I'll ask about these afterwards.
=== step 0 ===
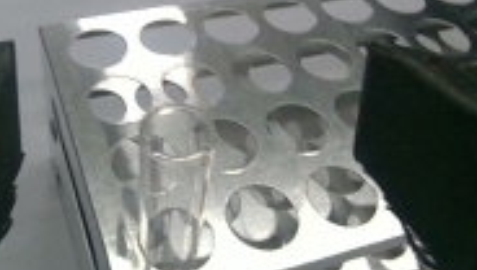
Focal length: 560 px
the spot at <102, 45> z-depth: 183 millimetres
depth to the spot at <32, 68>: 260 millimetres
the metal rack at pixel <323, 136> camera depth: 167 millimetres
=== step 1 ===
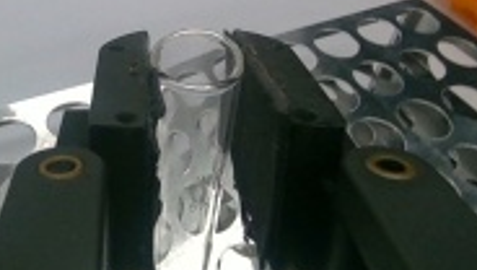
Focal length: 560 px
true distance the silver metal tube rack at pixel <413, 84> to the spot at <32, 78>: 186 millimetres
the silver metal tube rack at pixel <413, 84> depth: 228 millimetres
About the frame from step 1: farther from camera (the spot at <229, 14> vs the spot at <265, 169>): the spot at <229, 14>
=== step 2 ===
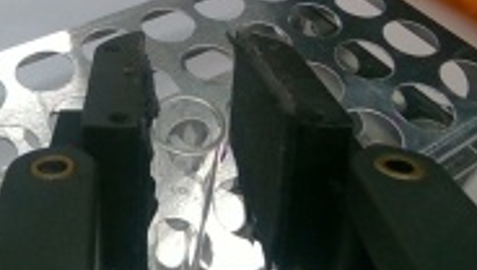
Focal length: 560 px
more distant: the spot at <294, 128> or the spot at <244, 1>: the spot at <244, 1>
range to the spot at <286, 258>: 90 millimetres
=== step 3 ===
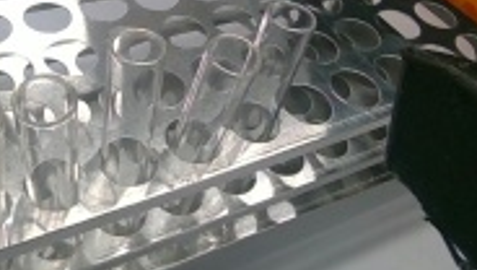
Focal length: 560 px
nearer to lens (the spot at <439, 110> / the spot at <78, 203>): the spot at <439, 110>
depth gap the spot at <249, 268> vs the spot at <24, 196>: 87 millimetres
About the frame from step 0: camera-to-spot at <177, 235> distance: 139 millimetres
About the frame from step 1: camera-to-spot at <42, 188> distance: 67 millimetres
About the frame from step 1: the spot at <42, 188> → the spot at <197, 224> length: 55 millimetres
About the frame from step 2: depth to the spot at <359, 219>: 76 millimetres
